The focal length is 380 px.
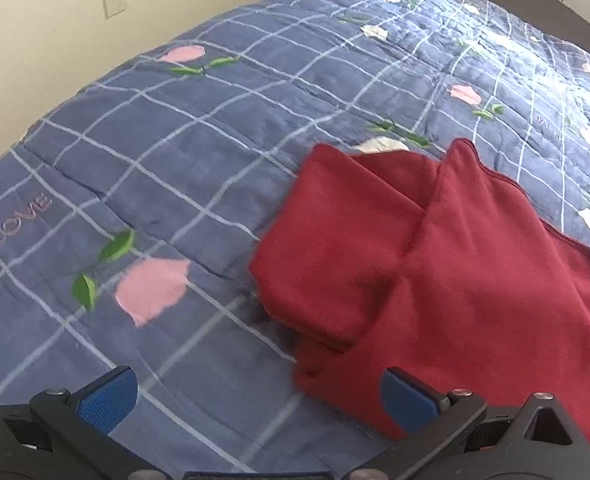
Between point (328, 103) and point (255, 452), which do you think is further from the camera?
point (328, 103)

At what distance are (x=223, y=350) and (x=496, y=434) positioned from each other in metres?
0.156

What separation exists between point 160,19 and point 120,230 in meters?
1.273

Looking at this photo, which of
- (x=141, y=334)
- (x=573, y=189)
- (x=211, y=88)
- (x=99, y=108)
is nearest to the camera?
(x=141, y=334)

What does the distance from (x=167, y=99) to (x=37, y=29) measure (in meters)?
0.868

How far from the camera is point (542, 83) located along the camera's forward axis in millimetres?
570

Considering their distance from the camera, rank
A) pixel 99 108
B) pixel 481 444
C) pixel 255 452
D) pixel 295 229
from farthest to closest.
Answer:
1. pixel 99 108
2. pixel 295 229
3. pixel 255 452
4. pixel 481 444

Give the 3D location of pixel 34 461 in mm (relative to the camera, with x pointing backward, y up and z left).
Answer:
(-49, -41, 49)

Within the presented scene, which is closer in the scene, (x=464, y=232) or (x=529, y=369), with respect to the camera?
(x=529, y=369)

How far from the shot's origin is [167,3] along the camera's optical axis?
44.52 inches

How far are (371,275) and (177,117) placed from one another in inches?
8.17

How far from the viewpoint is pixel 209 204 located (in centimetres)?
25.9

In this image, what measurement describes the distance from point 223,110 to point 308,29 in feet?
0.751

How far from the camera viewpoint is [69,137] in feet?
0.906

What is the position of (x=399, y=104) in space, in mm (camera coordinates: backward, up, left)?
(-377, 146, -113)

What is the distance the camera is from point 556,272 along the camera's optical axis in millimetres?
260

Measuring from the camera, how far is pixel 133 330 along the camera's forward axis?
200 mm

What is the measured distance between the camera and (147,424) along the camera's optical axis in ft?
0.561

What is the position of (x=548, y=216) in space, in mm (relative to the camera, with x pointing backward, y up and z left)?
(-339, 33, -273)

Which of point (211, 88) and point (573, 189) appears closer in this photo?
point (211, 88)

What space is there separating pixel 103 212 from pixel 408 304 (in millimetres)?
210

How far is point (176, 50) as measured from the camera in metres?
0.374

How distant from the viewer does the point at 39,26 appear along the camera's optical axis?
74.3 centimetres
